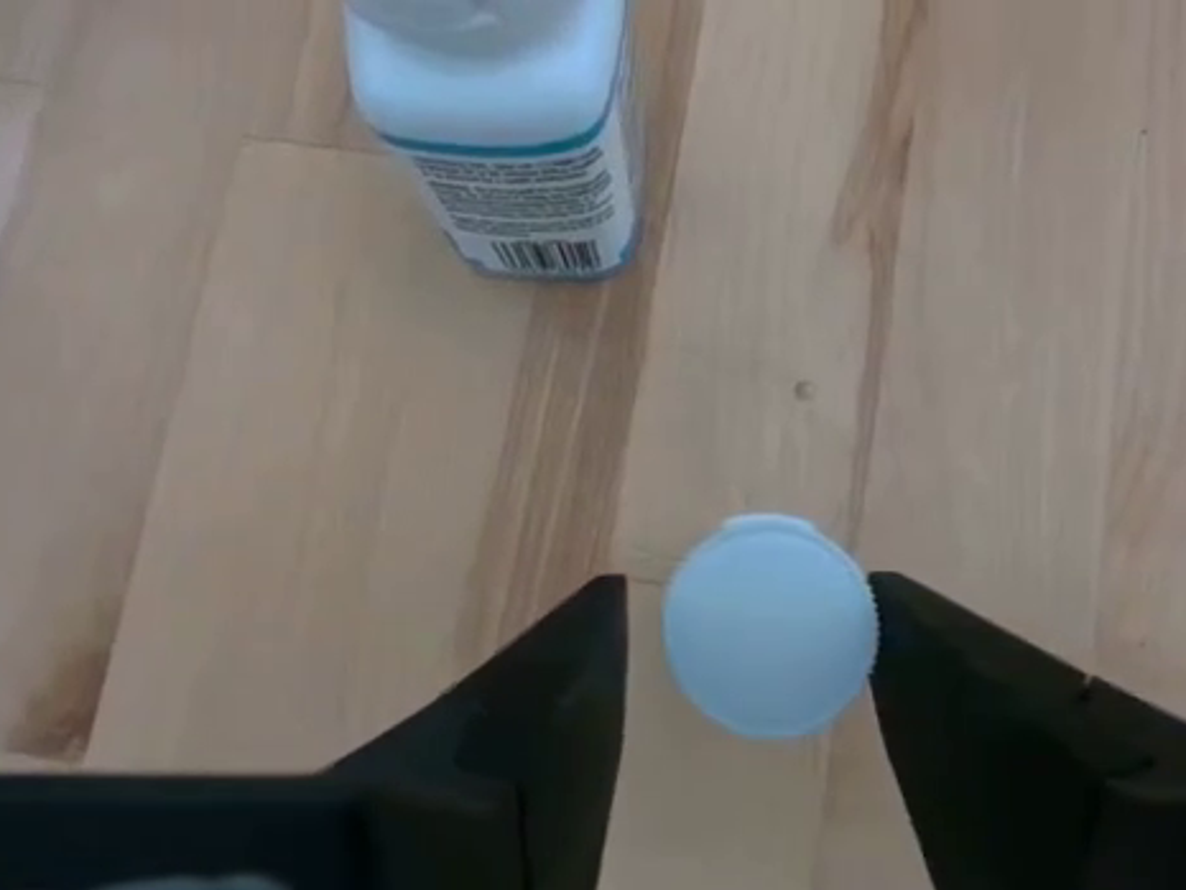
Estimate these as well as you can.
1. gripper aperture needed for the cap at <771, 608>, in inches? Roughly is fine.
1 inch
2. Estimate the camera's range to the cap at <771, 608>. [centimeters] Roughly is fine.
10 centimeters
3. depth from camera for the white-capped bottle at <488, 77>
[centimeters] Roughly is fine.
11 centimeters
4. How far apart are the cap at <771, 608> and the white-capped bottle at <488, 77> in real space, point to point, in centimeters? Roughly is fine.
8 centimeters
